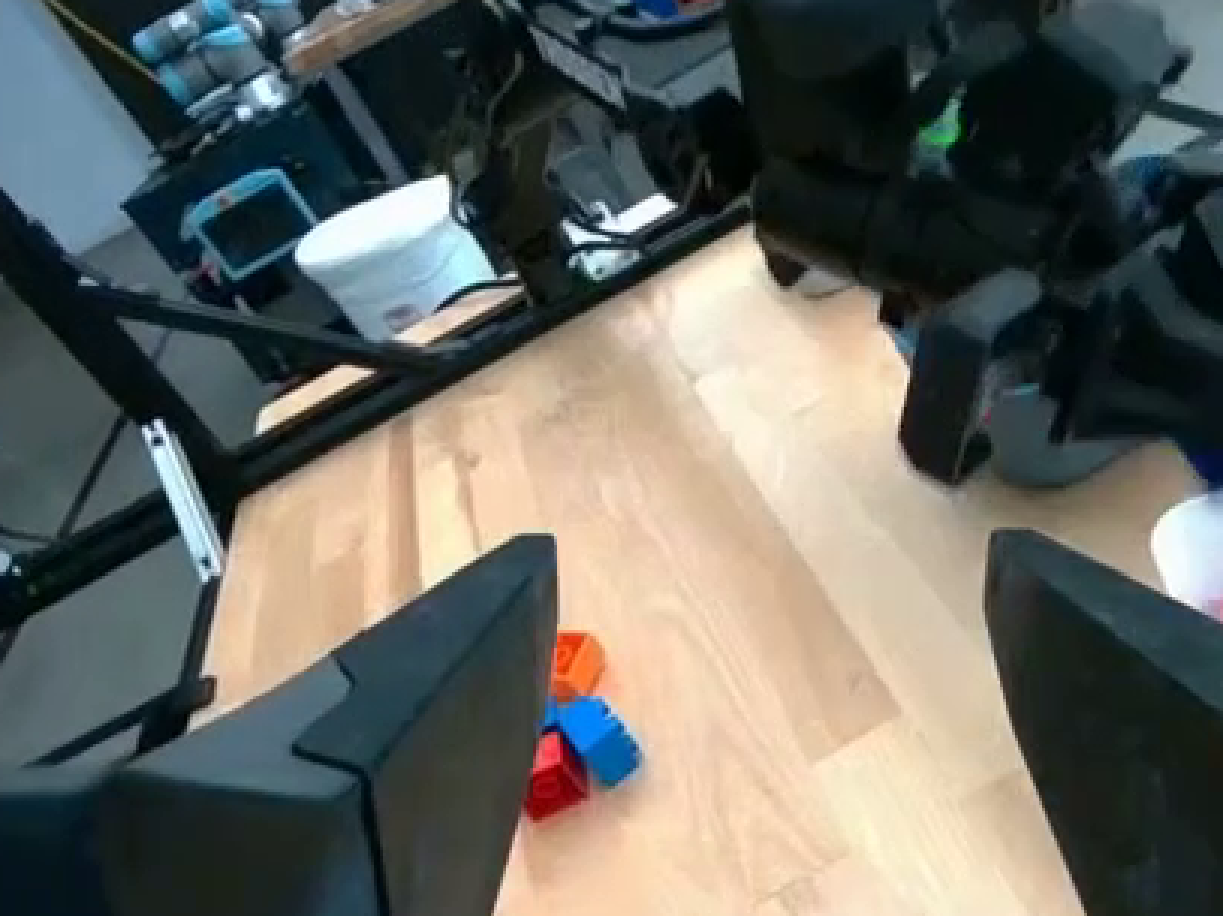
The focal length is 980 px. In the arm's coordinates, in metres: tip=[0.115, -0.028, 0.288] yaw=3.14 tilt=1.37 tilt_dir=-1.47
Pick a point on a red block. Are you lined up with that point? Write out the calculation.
Red block: pixel (561, 784)
Spot straight below the gripper: below the picture
Error right in the picture ≈ -0.209 m
Error up in the picture ≈ 0.205 m
Picture right, in the arm's axes = (cos(yaw), sin(yaw)) = (cos(3.14), sin(3.14)) = (-1.000, 0.002)
Picture up, in the arm's axes = (-sin(yaw), cos(yaw)) = (-0.002, -1.000)
Move = error right * picture right + error up * picture up = -0.209 * (-1.000, 0.002) + 0.205 * (-0.002, -1.000) = (0.209, -0.205) m
New position = tip + move = (0.115, -0.028) + (0.209, -0.205) = (0.324, -0.233) m
Length of the move = sqrt(0.209^2 + (-0.205)^2) = 0.293 m
Lined up (within 0.02 m)? 0.293 >= 0.02, so no
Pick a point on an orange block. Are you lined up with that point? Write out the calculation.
Orange block: pixel (579, 652)
Spot straight below the gripper: below the picture
Error right in the picture ≈ -0.202 m
Error up in the picture ≈ 0.279 m
Picture right, in the arm's axes = (cos(yaw), sin(yaw)) = (cos(3.14), sin(3.14)) = (-1.000, 0.002)
Picture up, in the arm's axes = (-sin(yaw), cos(yaw)) = (-0.002, -1.000)
Move = error right * picture right + error up * picture up = -0.202 * (-1.000, 0.002) + 0.279 * (-0.002, -1.000) = (0.201, -0.279) m
New position = tip + move = (0.115, -0.028) + (0.201, -0.279) = (0.316, -0.307) m
Length of the move = sqrt(0.201^2 + (-0.279)^2) = 0.344 m
Lined up (within 0.02 m)? 0.344 >= 0.02, so no
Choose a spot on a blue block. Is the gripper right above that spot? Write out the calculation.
Blue block: pixel (594, 730)
Spot straight below the gripper: below the picture
Error right in the picture ≈ -0.184 m
Error up in the picture ≈ 0.218 m
Picture right, in the arm's axes = (cos(yaw), sin(yaw)) = (cos(3.14), sin(3.14)) = (-1.000, 0.002)
Picture up, in the arm's axes = (-sin(yaw), cos(yaw)) = (-0.002, -1.000)
Move = error right * picture right + error up * picture up = -0.184 * (-1.000, 0.002) + 0.218 * (-0.002, -1.000) = (0.184, -0.218) m
New position = tip + move = (0.115, -0.028) + (0.184, -0.218) = (0.299, -0.246) m
Length of the move = sqrt(0.184^2 + (-0.218)^2) = 0.285 m
Lined up (within 0.02 m)? 0.285 >= 0.02, so no
